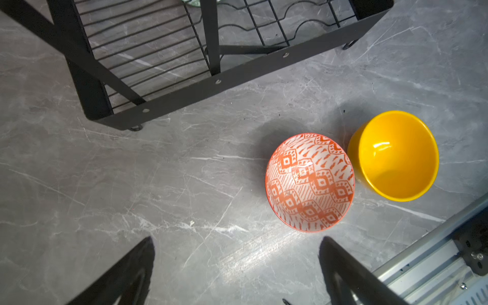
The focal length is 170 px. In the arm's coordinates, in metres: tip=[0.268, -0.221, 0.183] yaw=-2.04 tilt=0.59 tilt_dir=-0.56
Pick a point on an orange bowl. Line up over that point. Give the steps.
Orange bowl: pixel (310, 185)
Where the gripper would land: (230, 199)
Offset right in the image ≈ 0.123 m
Offset up in the image ≈ 0.019 m
Image right, in the arm's axes = (cos(yaw), sin(yaw)) = (cos(-2.04), sin(-2.04)) = (-0.452, -0.892)
Image up, in the arm's axes = (-sin(yaw), cos(yaw)) = (0.892, -0.452)
Move = offset right × image right + offset up × image up = 0.123 × (-0.452, -0.892) + 0.019 × (0.892, -0.452) = (-0.039, -0.118) m
Goal = tip + move = (0.268, -0.221) + (-0.039, -0.118) = (0.229, -0.339) m
Distance to move = √((-0.039)² + (-0.118)²) = 0.124 m
Lined up to begin with (within 0.02 m)? 0.124 ≥ 0.02, so no
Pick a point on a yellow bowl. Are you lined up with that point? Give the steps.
Yellow bowl: pixel (392, 148)
Where the gripper would land: (230, 199)
Offset right in the image ≈ 0.247 m
Offset up in the image ≈ 0.070 m
Image right, in the arm's axes = (cos(yaw), sin(yaw)) = (cos(-2.04), sin(-2.04)) = (-0.452, -0.892)
Image up, in the arm's axes = (-sin(yaw), cos(yaw)) = (0.892, -0.452)
Move = offset right × image right + offset up × image up = 0.247 × (-0.452, -0.892) + 0.070 × (0.892, -0.452) = (-0.049, -0.252) m
Goal = tip + move = (0.268, -0.221) + (-0.049, -0.252) = (0.219, -0.473) m
Distance to move = √((-0.049)² + (-0.252)²) = 0.257 m
Lined up (within 0.02 m)? 0.257 ≥ 0.02, so no
